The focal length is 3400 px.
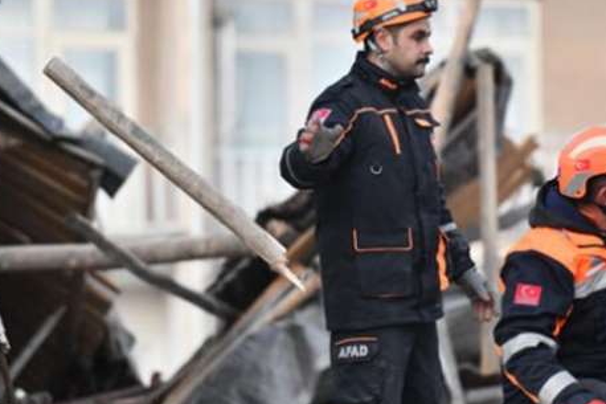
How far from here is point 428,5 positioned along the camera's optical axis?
1267cm

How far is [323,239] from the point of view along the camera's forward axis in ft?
41.2

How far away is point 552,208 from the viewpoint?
11.4 meters

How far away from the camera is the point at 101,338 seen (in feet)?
69.2

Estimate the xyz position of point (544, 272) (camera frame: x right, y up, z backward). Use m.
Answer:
(0.79, -0.23, -11.17)

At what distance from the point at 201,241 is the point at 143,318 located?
20.4 meters

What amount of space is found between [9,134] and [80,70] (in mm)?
23915

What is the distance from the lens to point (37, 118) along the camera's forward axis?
683 inches

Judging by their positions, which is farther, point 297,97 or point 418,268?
point 297,97

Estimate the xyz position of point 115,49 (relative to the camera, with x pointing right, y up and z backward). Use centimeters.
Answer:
(-225, 183, -4093)

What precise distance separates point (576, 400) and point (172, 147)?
27.8m

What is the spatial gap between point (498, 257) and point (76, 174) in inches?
104

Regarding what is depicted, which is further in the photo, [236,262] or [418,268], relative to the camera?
[236,262]

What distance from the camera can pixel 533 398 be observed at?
11054 mm

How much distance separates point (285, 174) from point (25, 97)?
17.0 feet

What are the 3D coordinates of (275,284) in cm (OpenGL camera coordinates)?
(-15, -46, -1919)

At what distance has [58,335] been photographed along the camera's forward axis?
2016 cm

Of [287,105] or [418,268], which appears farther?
[287,105]

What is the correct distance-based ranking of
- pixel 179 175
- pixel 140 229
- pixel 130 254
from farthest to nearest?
pixel 140 229
pixel 130 254
pixel 179 175

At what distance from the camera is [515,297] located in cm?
1118

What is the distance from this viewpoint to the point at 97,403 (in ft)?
59.2

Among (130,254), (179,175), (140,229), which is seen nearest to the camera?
(179,175)

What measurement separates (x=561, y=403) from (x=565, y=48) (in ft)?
101
